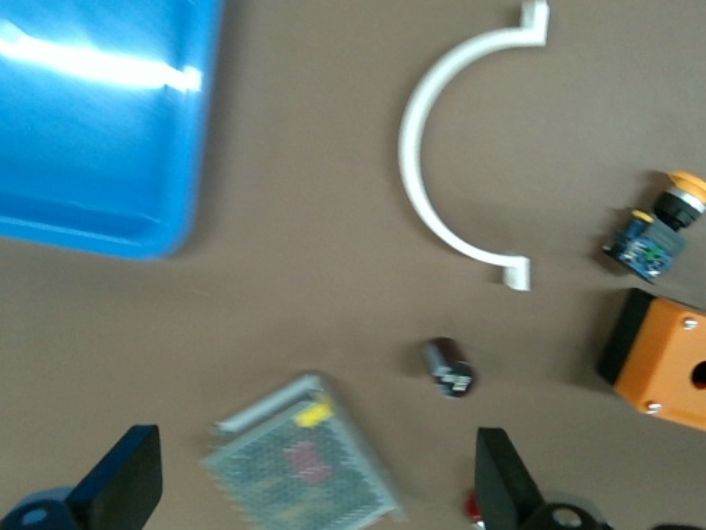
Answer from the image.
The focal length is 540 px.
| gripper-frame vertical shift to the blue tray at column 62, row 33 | Up by 19 centimeters |
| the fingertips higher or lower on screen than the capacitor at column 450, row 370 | Lower |
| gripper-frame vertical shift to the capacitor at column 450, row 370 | Down by 4 centimeters |
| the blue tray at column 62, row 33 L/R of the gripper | Left |
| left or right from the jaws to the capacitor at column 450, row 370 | Right |
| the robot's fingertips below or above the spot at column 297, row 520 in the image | Above |
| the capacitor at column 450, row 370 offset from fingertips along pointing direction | 21 centimeters |
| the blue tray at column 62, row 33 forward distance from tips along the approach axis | 21 centimeters |
